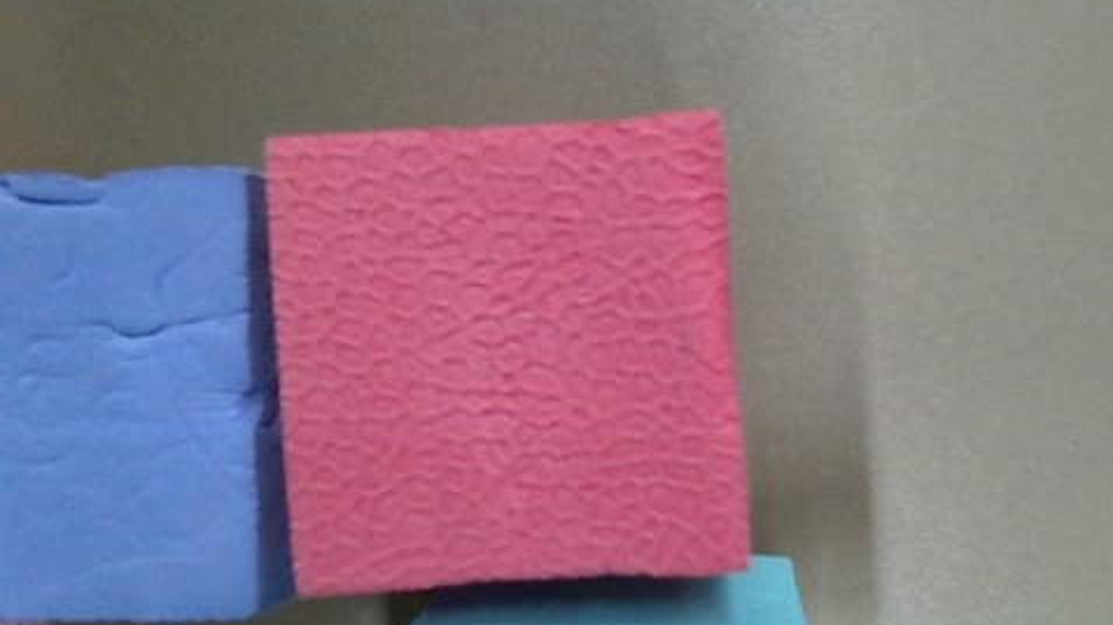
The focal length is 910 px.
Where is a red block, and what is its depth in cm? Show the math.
Pixel: (502, 297)
Endpoints: (281, 369), (730, 341)
Size in the image = √((730 − 281)² + (369 − 341)²) = 450 px
True size ≈ 6.1 cm
Depth = focal length × true size / size in the image = 910 × 6.1 / 450 = 12.3 cm
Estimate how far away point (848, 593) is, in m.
0.173
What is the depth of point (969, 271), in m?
0.172
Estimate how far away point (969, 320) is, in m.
0.172
